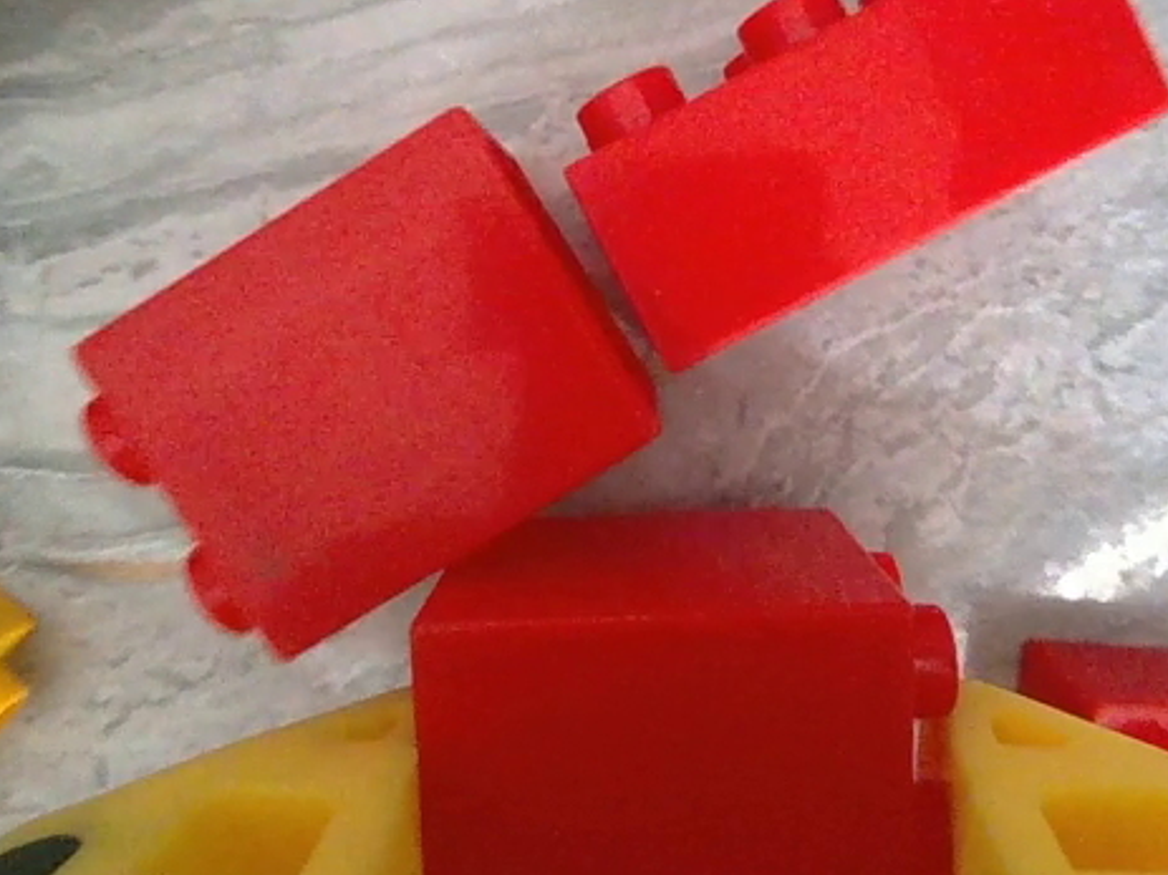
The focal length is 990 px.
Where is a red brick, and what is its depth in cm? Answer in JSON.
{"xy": [664, 699], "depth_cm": 7.5}
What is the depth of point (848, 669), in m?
0.07
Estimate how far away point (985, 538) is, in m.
0.12
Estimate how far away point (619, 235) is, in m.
0.08
